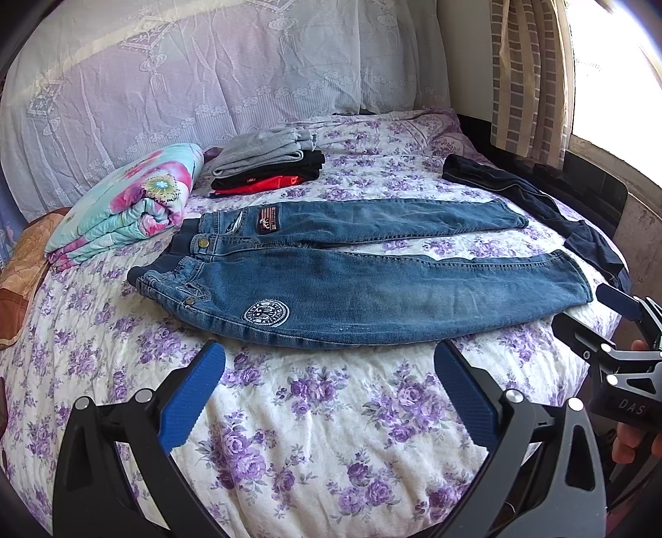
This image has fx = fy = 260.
Input: Of the turquoise-and-pink floral quilt at pixel (128, 203) and the white bedspread at pixel (315, 435), which sits deeper in the scene?
Output: turquoise-and-pink floral quilt
Input: whether the spot at (305, 430) is farther from the viewer than the spot at (258, 267)
Return a boolean.
Output: False
Input: What is the depth value of the spot at (443, 351)? In metres, please. Leave out the unit.
Output: 0.101
